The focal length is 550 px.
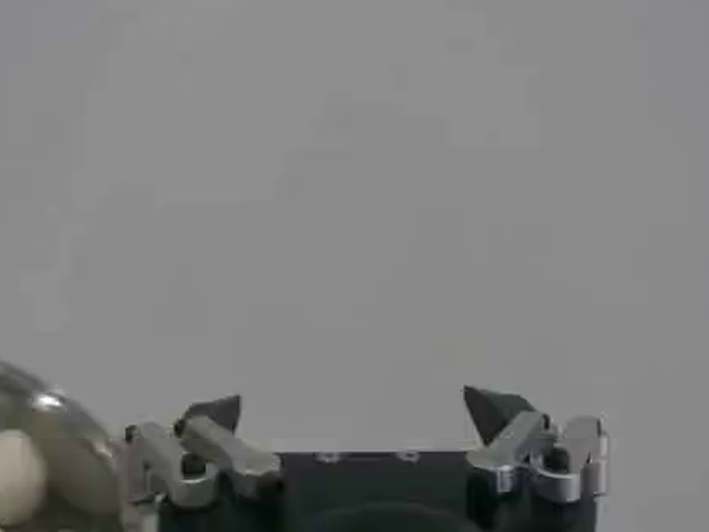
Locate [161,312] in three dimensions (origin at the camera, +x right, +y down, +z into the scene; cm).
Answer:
(-20.9, 5.0, 58.0)

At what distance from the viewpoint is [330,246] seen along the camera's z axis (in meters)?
0.54

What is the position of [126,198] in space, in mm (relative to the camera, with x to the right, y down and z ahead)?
(-266, -78, 622)

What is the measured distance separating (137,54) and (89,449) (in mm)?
472

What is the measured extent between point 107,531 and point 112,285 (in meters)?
0.29

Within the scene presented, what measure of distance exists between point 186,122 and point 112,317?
234mm

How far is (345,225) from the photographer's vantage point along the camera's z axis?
53.8 cm

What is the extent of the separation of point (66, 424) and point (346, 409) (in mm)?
241

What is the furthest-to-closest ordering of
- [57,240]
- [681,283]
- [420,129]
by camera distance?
[57,240] > [420,129] > [681,283]

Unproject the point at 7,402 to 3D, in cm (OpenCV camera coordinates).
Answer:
(-28.0, 11.0, 42.2)

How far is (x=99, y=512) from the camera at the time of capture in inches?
15.76

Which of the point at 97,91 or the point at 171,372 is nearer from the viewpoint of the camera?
the point at 171,372

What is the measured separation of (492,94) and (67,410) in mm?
471

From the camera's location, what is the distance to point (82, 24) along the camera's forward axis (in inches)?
27.23

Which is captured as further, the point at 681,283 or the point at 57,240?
the point at 57,240

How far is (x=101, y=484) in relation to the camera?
403 mm

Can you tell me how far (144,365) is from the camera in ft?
1.89

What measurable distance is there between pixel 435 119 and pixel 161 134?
1.030 ft

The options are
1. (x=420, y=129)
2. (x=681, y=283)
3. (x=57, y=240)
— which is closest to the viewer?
(x=681, y=283)

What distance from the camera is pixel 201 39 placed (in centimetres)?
62.9

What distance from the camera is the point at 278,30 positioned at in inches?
23.68

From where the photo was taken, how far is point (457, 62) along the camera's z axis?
21.37 inches

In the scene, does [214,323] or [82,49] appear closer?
[214,323]
